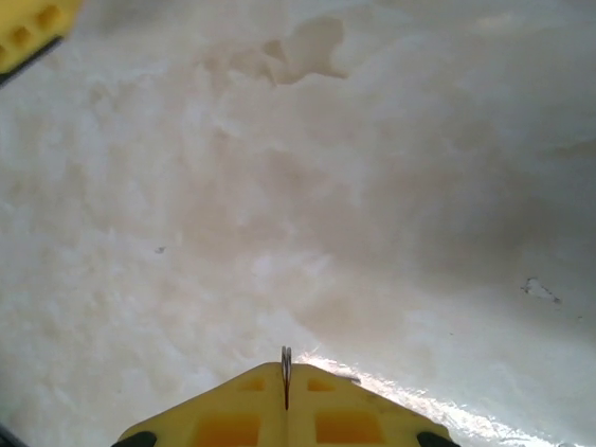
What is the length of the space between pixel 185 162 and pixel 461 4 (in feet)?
0.467

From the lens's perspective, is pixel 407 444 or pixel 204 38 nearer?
pixel 407 444

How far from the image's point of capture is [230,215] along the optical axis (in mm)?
202

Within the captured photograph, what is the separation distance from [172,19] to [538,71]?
7.01 inches

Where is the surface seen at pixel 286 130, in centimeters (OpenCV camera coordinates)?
(-0.5, -4.1, 18.5)

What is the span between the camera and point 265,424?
0.066m

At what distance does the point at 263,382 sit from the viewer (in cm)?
8.1

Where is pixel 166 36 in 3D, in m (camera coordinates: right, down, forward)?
(-0.071, -0.101, 0.223)

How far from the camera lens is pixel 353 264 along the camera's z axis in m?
0.170

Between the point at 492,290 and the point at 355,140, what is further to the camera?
the point at 355,140

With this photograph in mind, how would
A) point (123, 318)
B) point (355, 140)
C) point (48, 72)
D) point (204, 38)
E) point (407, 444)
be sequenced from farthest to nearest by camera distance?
point (48, 72) → point (123, 318) → point (204, 38) → point (355, 140) → point (407, 444)

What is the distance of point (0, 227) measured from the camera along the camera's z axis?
32.3 cm

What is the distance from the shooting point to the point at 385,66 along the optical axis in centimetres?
16.2

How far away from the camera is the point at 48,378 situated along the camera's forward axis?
290mm

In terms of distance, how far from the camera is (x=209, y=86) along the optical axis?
0.208 meters

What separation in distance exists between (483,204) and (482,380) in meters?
0.061

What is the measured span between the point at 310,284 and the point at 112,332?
0.474 ft

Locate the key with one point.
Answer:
(286,359)
